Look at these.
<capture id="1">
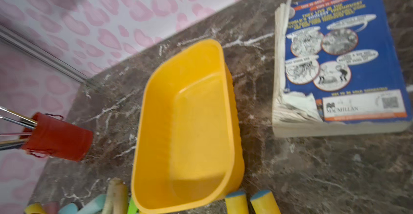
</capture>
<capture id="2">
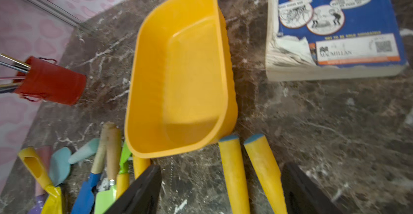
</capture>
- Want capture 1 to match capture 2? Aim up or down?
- Down.
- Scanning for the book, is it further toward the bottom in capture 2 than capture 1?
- No.
